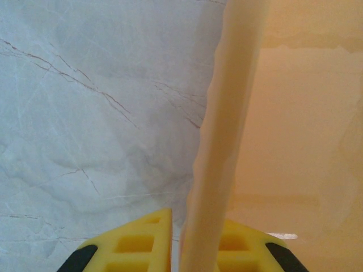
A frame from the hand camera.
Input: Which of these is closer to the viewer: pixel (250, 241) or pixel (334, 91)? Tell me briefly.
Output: Looks like pixel (250, 241).
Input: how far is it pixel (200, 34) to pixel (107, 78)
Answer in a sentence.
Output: They're about 5.3 centimetres apart.
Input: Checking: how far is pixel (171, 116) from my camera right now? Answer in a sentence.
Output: Its depth is about 11.5 centimetres.
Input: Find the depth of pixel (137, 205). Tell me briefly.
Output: About 11.9 centimetres.
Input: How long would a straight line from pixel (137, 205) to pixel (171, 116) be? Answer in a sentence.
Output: It's about 5.1 centimetres.
